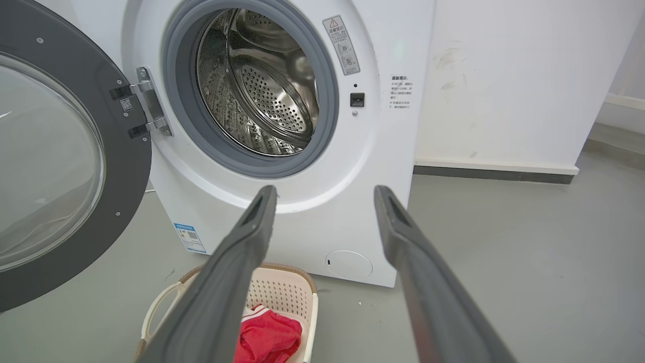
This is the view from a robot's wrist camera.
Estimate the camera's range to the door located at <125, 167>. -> ~46.7 cm
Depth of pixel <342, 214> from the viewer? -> ~51.9 cm
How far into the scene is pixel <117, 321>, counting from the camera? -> ~61.9 cm
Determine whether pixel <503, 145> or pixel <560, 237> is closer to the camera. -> pixel <560, 237>
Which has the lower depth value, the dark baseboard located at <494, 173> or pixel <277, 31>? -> pixel <277, 31>
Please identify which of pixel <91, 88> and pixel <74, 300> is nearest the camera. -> pixel <91, 88>
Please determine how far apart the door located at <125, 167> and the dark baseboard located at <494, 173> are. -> ~118.9 cm
